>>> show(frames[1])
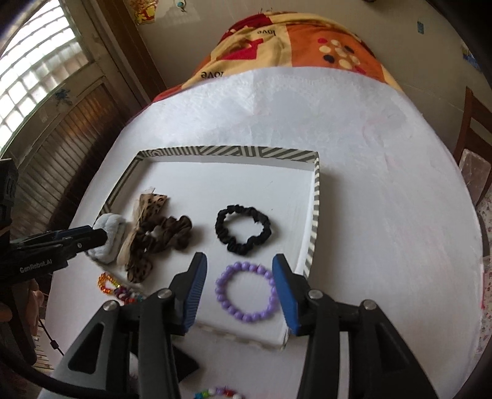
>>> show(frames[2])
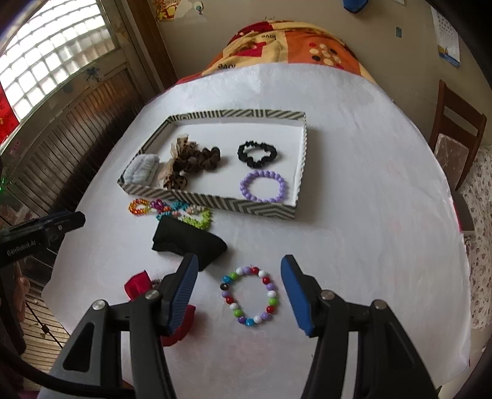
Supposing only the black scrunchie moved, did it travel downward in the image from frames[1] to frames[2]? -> no
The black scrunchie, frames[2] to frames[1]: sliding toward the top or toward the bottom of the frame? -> toward the bottom
